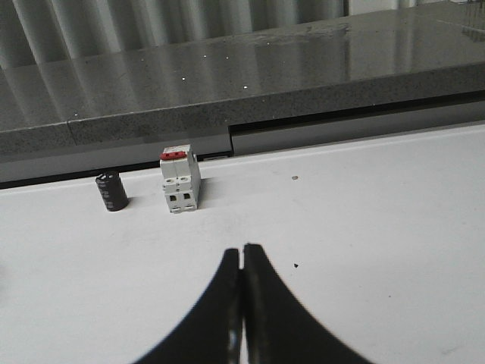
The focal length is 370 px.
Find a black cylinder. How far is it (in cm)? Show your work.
Location: (108, 181)
Edges: (105, 172), (119, 210)
Span in pixels = √((119 - 105)² + (210 - 172)²) = 40 px
Real span ≈ 5.3 cm
Depth = focal length × real span / span in pixels = 370 × 5.3 / 40 = 49.0 cm
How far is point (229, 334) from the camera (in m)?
0.069
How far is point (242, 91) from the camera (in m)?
0.546
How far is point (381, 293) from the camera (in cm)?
31.7
